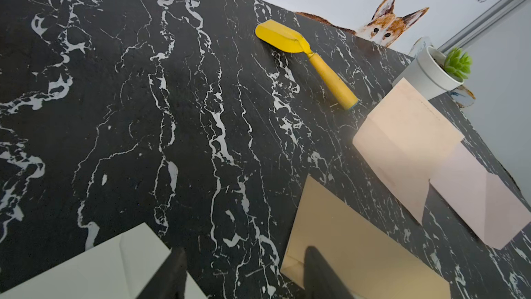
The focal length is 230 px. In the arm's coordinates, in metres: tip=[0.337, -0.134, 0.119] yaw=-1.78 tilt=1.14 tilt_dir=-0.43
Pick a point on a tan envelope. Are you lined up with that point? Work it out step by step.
Tan envelope: at (363, 249)
Going straight down, the gripper lands at: (185, 281)
Offset right in the image ≈ 0.194 m
Offset up in the image ≈ 0.034 m
Image right, in the arm's axes = (cos(yaw), sin(yaw)) = (cos(-1.78), sin(-1.78)) = (-0.208, -0.978)
Image up, in the arm's axes = (-sin(yaw), cos(yaw)) = (0.978, -0.208)
Move = offset right × image right + offset up × image up = 0.194 × (-0.208, -0.978) + 0.034 × (0.978, -0.208) = (-0.007, -0.197) m
Goal = tip + move = (0.337, -0.134) + (-0.007, -0.197) = (0.330, -0.331) m
Distance to move = √((-0.007)² + (-0.197)²) = 0.197 m
Lined up (within 0.02 m)? 0.197 ≥ 0.02, so no
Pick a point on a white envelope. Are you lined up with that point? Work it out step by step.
White envelope: at (66, 285)
Going straight down, the gripper lands at: (185, 281)
Offset right in the image ≈ -0.074 m
Offset up in the image ≈ -0.004 m
Image right, in the arm's axes = (cos(yaw), sin(yaw)) = (cos(-1.78), sin(-1.78)) = (-0.208, -0.978)
Image up, in the arm's axes = (-sin(yaw), cos(yaw)) = (0.978, -0.208)
Move = offset right × image right + offset up × image up = -0.074 × (-0.208, -0.978) + (-0.004) × (0.978, -0.208) = (0.011, 0.073) m
Goal = tip + move = (0.337, -0.134) + (0.011, 0.073) = (0.348, -0.061) m
Distance to move = √(0.011² + 0.073²) = 0.074 m
Lined up (within 0.02 m)? 0.074 ≥ 0.02, so no
